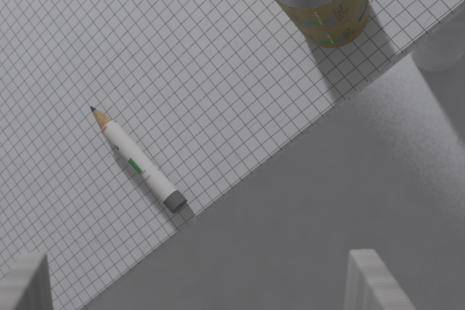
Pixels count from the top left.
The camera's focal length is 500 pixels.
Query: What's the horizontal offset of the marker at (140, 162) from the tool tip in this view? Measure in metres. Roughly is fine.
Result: 0.05 m to the left
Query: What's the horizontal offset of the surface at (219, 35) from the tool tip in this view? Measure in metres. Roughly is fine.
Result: 0.02 m to the right
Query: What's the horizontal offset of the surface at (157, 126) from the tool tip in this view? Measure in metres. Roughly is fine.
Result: 0.03 m to the left
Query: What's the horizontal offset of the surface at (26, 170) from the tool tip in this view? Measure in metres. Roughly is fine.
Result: 0.17 m to the left
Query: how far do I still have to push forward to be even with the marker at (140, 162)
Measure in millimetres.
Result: 306 mm
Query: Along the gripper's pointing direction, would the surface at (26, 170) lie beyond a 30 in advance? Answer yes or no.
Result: no
